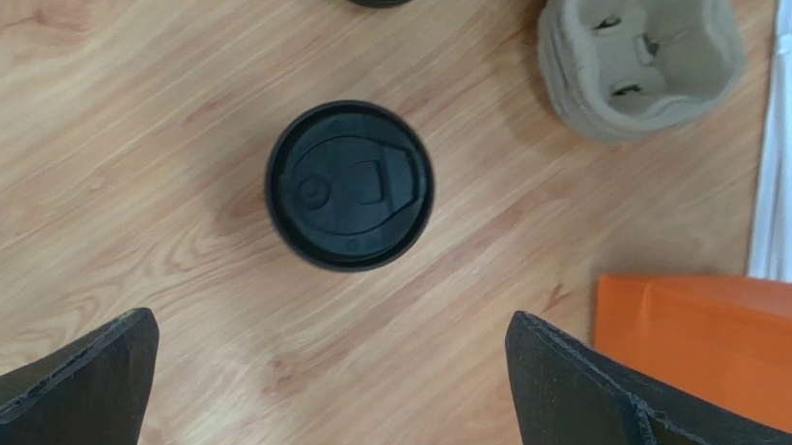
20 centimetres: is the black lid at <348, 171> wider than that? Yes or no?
no
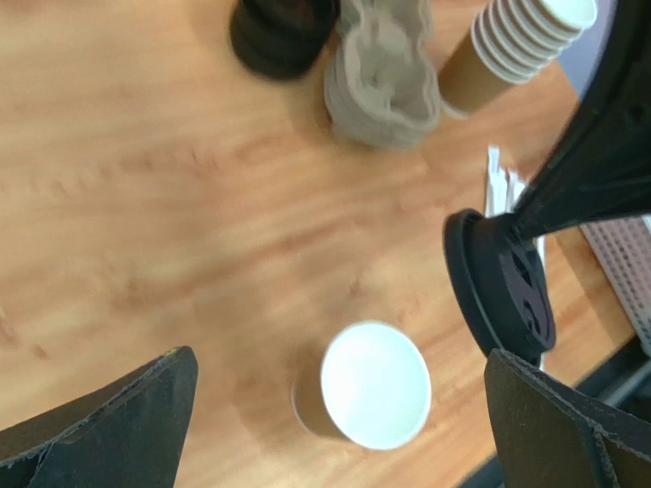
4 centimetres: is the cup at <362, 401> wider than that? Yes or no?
yes
